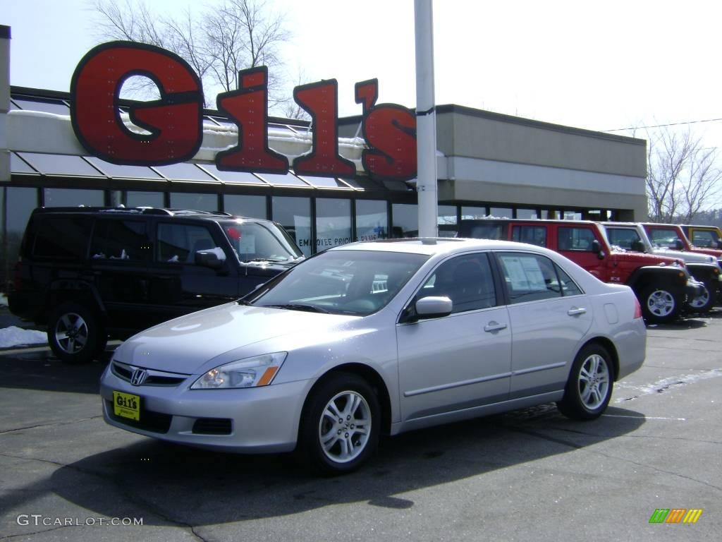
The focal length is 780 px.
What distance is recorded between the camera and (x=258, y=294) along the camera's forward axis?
657 centimetres

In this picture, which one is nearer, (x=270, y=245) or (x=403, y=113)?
(x=270, y=245)

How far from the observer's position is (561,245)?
1513 cm

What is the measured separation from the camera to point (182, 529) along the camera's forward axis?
4.26 meters

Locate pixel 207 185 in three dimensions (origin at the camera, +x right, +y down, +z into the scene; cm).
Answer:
(-321, -178, 1639)

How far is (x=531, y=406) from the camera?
6457 mm

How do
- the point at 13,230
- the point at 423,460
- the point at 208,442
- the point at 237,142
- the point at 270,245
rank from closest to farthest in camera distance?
the point at 208,442, the point at 423,460, the point at 270,245, the point at 13,230, the point at 237,142

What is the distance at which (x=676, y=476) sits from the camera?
532 centimetres

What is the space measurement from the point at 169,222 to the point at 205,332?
493cm

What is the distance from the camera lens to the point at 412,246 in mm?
6414

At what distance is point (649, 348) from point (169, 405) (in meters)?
8.78

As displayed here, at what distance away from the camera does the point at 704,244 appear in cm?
2003

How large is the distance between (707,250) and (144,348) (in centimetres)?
1672

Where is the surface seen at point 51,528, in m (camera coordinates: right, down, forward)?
(-1.68, 1.40, 4.26)

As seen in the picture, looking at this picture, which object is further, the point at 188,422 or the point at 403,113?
the point at 403,113

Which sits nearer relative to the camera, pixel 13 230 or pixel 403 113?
pixel 13 230

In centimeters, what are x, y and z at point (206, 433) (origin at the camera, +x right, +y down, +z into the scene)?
(-95, 100, 482)

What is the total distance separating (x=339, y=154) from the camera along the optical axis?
1931 cm

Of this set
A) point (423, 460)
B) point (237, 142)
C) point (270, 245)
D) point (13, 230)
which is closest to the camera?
point (423, 460)

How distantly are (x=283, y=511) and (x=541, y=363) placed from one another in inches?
108

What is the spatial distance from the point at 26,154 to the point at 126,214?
5.54 metres

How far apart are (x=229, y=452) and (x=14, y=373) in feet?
18.8

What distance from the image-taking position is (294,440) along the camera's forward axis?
491 centimetres
